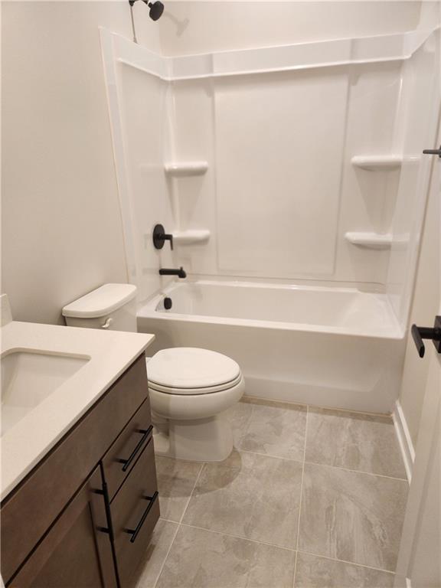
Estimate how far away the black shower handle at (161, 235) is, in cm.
261.3
